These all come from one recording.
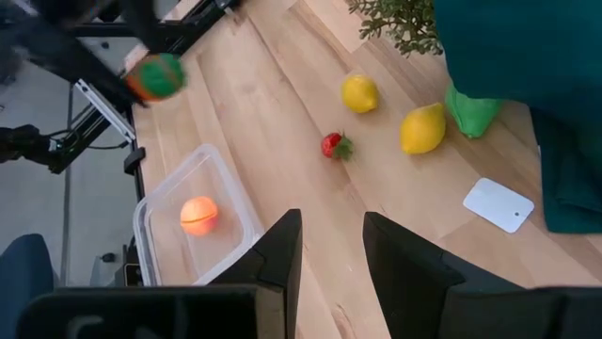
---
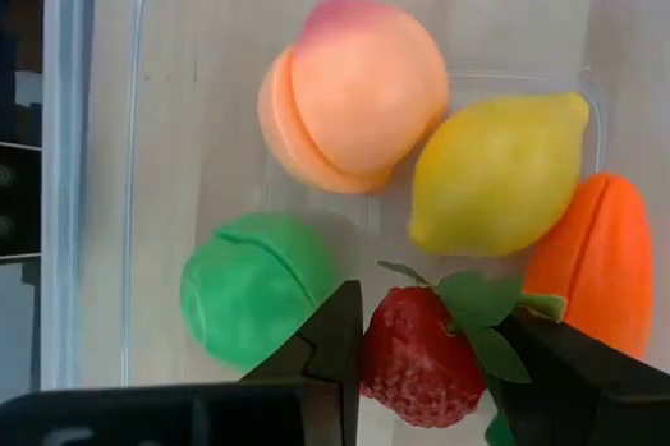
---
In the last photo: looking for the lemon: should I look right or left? right
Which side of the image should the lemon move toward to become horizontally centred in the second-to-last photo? left
